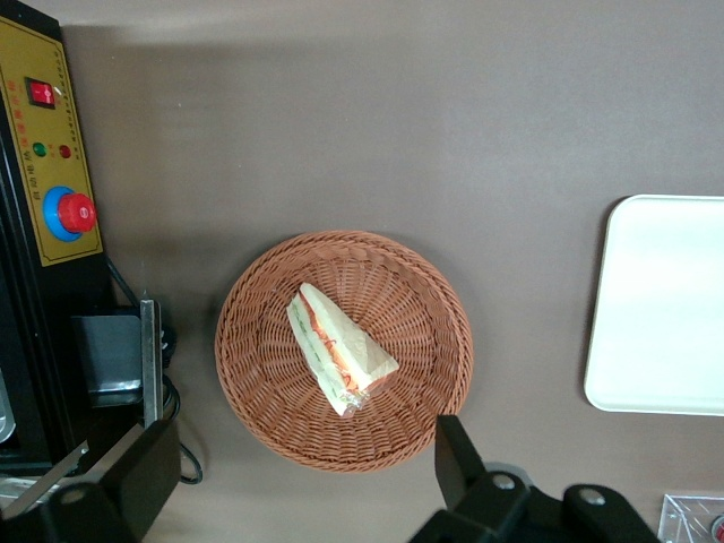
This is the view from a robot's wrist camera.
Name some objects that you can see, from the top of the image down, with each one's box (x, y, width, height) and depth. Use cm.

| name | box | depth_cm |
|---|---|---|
| black yellow control box | [0, 0, 135, 473] | 44.3 |
| white tray | [585, 196, 139, 220] | 52.9 |
| brown wicker basket | [215, 231, 258, 241] | 52.3 |
| wrapped sandwich | [287, 283, 111, 133] | 44.0 |

